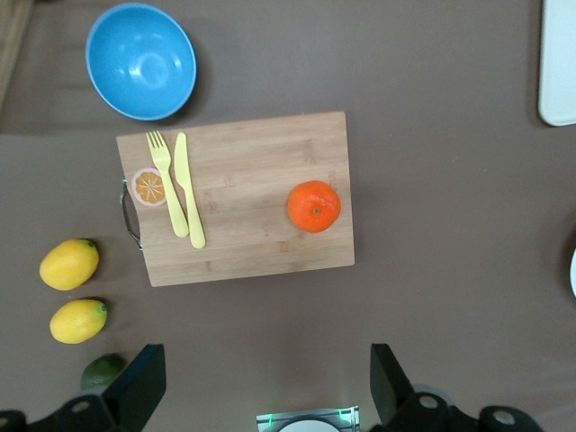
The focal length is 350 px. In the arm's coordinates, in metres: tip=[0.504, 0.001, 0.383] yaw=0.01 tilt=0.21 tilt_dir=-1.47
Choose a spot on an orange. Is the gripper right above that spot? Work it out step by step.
Orange: at (312, 202)
Going straight down, the gripper lands at: (278, 187)
Gap right in the picture ≈ 0.047 m
Gap up in the picture ≈ -0.009 m
Picture right, in the arm's axes = (cos(yaw), sin(yaw)) = (cos(0.01), sin(0.01)) = (1.000, 0.010)
Picture up, in the arm's axes = (-sin(yaw), cos(yaw)) = (-0.010, 1.000)
Move = gap right · picture right + gap up · picture up = 0.047 · (1.000, 0.010) + (-0.009) · (-0.010, 1.000) = (0.047, -0.009) m
Goal = tip + move = (0.504, 0.001) + (0.047, -0.009) = (0.551, -0.008) m
Distance to move = √(0.047² + (-0.009)²) = 0.048 m
Lined up (within 0.02 m)? 0.048 ≥ 0.02, so no
